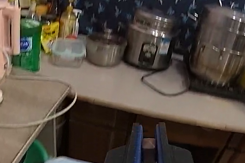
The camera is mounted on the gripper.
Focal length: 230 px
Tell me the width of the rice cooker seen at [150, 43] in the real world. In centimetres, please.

roughly 21.0 cm

